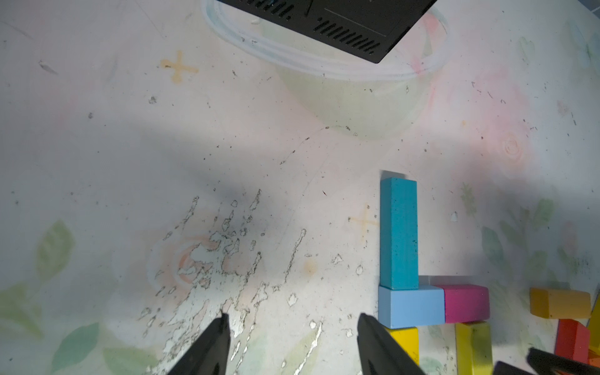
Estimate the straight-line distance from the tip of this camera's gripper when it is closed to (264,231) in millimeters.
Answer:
73

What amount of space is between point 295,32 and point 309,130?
0.083 m

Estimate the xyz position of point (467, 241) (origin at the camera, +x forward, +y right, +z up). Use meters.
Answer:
(0.221, 0.181, -0.045)

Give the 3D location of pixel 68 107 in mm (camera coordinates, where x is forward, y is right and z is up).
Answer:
(131, -141, 52)

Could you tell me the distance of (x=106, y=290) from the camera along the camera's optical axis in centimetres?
12.8

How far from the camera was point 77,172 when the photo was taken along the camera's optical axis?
129 millimetres

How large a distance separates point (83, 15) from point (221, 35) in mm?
86

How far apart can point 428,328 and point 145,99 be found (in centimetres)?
29.2

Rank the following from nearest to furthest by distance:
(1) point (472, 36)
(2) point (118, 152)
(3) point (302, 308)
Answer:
(2) point (118, 152) → (3) point (302, 308) → (1) point (472, 36)

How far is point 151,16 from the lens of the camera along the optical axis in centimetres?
15.0

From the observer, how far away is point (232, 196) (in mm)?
155

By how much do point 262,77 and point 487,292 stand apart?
27.9 cm

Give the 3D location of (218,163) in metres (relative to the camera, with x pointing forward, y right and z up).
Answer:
(0.154, -0.056, 0.022)

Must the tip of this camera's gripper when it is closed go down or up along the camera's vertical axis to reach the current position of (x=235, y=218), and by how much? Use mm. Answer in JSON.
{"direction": "up", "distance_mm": 35}

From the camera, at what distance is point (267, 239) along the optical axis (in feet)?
0.524

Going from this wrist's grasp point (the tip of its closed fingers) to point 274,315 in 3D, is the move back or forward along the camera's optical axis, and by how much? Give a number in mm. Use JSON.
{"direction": "forward", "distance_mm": 60}

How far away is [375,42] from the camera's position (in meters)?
0.184

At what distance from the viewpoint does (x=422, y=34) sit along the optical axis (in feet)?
0.756

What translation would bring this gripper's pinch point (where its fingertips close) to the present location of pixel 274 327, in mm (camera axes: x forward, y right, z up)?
(60, -15, -40)

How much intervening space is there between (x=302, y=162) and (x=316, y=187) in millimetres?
22

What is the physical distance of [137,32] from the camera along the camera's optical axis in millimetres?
146

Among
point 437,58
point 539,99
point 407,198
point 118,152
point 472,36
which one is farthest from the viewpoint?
point 539,99

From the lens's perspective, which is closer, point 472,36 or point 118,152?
point 118,152

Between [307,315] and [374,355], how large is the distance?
0.314 ft

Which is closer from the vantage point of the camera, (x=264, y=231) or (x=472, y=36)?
(x=264, y=231)

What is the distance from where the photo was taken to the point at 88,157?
13.2 cm

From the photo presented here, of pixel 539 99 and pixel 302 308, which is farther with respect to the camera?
pixel 539 99
